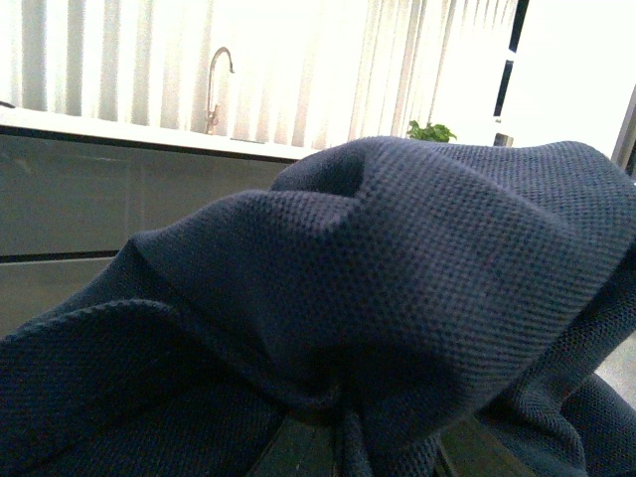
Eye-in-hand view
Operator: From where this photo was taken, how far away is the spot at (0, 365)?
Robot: 7.2 cm.
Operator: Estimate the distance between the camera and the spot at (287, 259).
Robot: 6.2 cm.
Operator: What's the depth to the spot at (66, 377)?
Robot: 7.5 cm.
